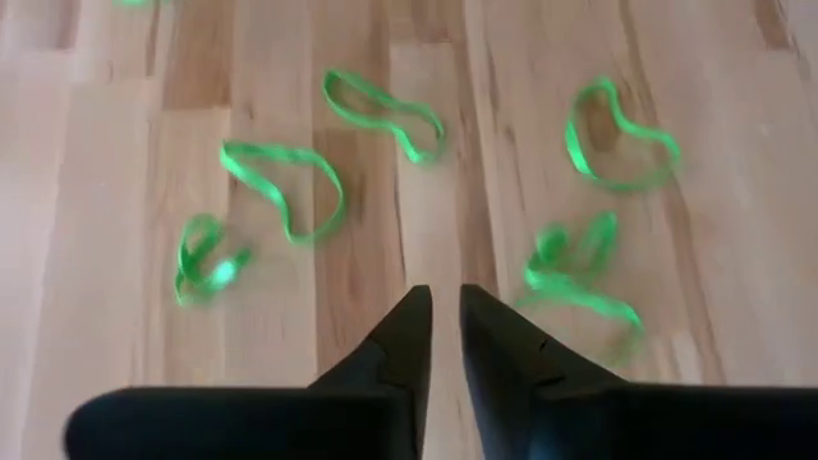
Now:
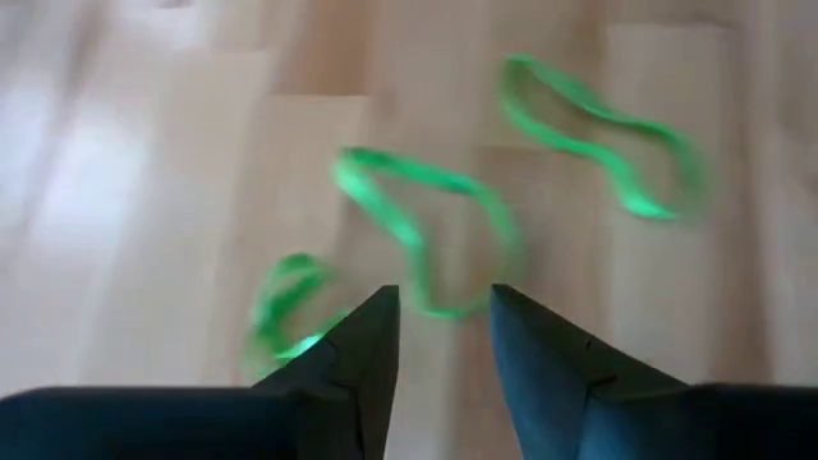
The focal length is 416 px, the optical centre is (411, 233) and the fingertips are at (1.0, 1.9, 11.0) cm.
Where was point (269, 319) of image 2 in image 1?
[187, 264]
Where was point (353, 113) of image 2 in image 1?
[226, 118]
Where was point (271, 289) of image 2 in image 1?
[186, 244]
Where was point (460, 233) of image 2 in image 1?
[309, 189]
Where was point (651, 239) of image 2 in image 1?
[423, 176]
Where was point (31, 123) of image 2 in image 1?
out of view
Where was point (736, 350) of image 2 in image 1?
[473, 229]
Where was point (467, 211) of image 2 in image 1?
[312, 175]
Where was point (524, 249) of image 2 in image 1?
[350, 193]
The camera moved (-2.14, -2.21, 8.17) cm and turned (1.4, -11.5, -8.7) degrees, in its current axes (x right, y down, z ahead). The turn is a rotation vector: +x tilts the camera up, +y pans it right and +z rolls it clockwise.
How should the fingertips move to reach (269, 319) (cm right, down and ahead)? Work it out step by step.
Same point in image 1: (187, 264)
Lens distortion: small
With the camera's turn undone = (187, 264) rotated by (-1.4, 11.5, 8.7) degrees = (282, 246)
Parallax in y = 246 - 319 = -73 px
Pixels from centre = 246 - 233 = 13 px
Depth = (focal length * move down - pixels from centre * move ahead) / parallax = (416 * (-2.21) - 13 * 8.17) / (-73) = (-919.36 - 106.21) / (-73) = -1025.57 / (-73) = 14.0 cm
Right of the camera = (x - centre x) * depth / focal length = (269 - 411) * 14.0 / 416 = -4.8 cm
Down from the camera = (y - centre y) * depth / focal length = (319 - 233) * 14.0 / 416 = 2.9 cm
Offset = (right, down, depth) - fingertips = (-4.8, 2.9, 14.0) - (1.0, 1.9, 11.0) = (-5.8, 1.0, 3.0) cm
Between the fingers? no
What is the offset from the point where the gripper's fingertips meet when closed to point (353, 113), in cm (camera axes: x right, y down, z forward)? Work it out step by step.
Same point in image 1: (226, 118)
Lens distortion: small, but there's too little parallax to triangulate reliably
Estimated depth: about 15.7 cm
Right of the camera = (x - centre x) * depth / focal length = (353 - 411) * 15.7 / 416 = -2.2 cm
Down from the camera = (y - centre y) * depth / focal length = (113 - 233) * 15.7 / 416 = -4.5 cm
Offset = (right, down, depth) - fingertips = (-2.2, -4.5, 15.7) - (1.0, 1.9, 11.0) = (-3.2, -6.4, 4.7) cm
Between the fingers? no
